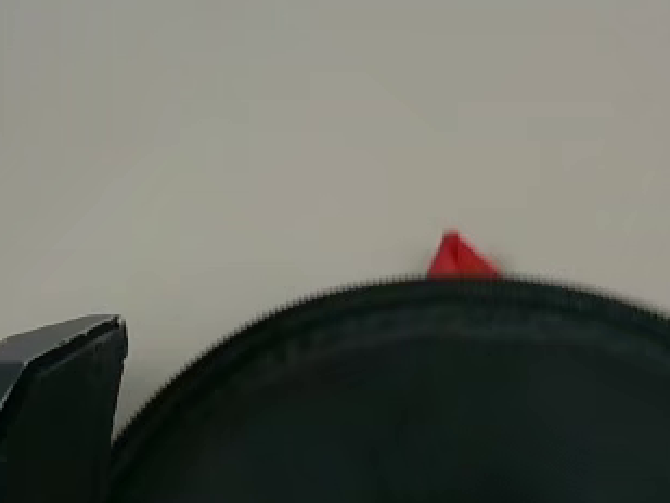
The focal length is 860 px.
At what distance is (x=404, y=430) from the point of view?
157 millimetres

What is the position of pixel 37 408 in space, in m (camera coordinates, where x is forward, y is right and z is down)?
(0.073, -0.026, 0.014)

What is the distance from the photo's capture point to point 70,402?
0.266 ft

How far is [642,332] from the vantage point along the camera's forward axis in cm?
15.8

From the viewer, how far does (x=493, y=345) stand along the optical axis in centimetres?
16.5

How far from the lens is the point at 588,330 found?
0.531 feet

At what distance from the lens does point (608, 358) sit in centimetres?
15.7

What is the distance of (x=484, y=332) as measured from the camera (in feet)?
0.548

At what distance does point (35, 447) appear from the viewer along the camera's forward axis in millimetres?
72

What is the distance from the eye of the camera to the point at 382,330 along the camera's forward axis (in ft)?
0.564
